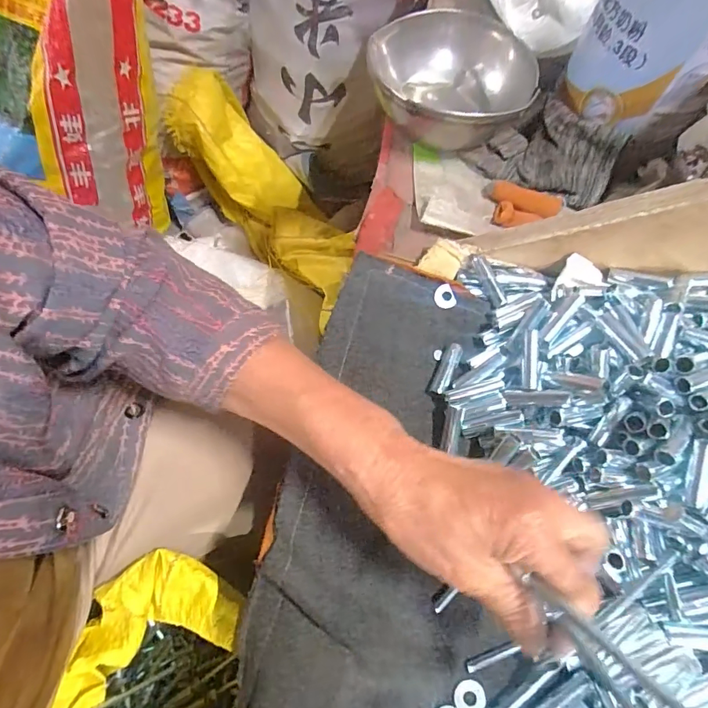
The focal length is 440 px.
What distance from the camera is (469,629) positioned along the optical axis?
0.275m

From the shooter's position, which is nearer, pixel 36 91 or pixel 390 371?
pixel 390 371

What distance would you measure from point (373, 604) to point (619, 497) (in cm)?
16.8

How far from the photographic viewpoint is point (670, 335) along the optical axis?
0.306 meters

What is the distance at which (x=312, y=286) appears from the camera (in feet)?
2.545

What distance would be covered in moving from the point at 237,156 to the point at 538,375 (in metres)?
0.720

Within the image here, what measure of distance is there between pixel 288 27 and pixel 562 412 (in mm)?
766

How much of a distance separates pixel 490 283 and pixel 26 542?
32.8 cm

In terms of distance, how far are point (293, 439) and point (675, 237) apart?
0.953 feet

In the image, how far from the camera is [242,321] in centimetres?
26.3

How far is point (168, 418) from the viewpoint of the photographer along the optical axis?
364mm

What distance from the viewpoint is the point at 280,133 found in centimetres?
88.1

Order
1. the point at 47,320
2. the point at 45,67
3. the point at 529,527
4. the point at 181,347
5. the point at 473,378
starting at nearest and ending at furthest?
the point at 529,527
the point at 47,320
the point at 181,347
the point at 473,378
the point at 45,67

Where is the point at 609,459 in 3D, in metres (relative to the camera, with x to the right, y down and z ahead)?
(0.163, 0.067, 0.278)

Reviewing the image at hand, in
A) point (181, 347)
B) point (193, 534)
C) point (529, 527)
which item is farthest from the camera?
point (193, 534)

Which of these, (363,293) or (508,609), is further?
(363,293)

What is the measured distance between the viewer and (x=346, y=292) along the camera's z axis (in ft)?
1.098

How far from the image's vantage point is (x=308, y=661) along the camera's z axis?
255 millimetres

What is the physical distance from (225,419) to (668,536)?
33.0 centimetres

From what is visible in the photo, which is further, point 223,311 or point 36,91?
point 36,91

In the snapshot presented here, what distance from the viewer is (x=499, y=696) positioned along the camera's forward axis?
0.847 ft

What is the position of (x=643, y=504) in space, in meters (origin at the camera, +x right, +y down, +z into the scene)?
(0.176, 0.092, 0.264)

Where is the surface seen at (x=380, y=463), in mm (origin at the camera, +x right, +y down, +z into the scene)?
(13, 56, 223)
